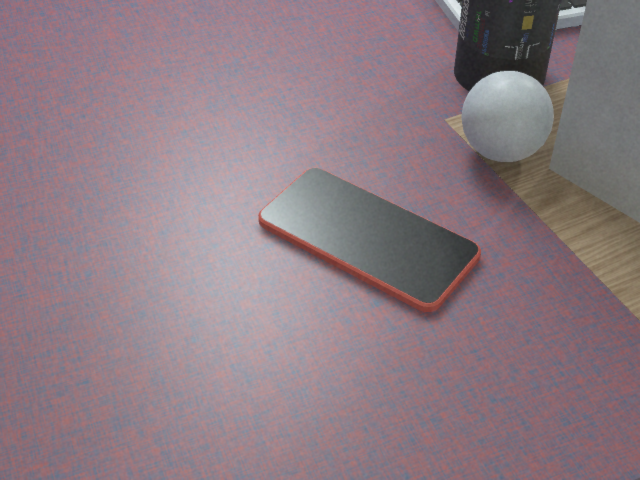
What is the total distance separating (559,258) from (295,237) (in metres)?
0.180

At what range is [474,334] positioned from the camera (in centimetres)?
61.1

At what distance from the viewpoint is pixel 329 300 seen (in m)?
0.631

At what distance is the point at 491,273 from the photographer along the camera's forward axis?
2.127ft

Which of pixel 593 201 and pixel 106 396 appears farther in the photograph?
pixel 593 201

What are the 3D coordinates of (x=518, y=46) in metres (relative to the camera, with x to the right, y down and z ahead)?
(0.153, -0.149, 0.747)

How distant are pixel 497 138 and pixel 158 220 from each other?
24.7 cm

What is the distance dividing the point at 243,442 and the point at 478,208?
0.825 feet

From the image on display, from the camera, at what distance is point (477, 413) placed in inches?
22.39

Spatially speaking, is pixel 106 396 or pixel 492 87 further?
pixel 492 87

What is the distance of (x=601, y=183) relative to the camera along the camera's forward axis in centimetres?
69.2

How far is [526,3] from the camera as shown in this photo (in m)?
0.720

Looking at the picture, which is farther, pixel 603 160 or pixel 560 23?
pixel 560 23

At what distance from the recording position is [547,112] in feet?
2.268

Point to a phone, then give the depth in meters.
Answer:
(371,238), 0.660 meters

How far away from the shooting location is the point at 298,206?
0.682m

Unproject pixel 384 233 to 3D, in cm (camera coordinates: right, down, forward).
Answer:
(4.4, -0.4, 66.3)

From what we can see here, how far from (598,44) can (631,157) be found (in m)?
0.082
